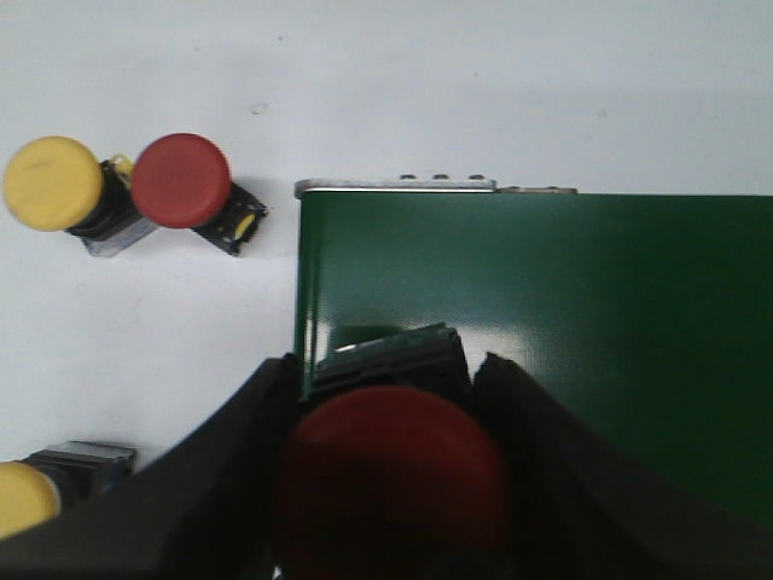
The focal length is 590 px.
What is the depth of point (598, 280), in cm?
23.3
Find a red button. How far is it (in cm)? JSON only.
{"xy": [393, 485], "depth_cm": 9.2}
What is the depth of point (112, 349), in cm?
29.3
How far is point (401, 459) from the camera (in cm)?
9.3
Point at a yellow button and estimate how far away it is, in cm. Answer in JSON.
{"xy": [52, 184], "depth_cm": 23.2}
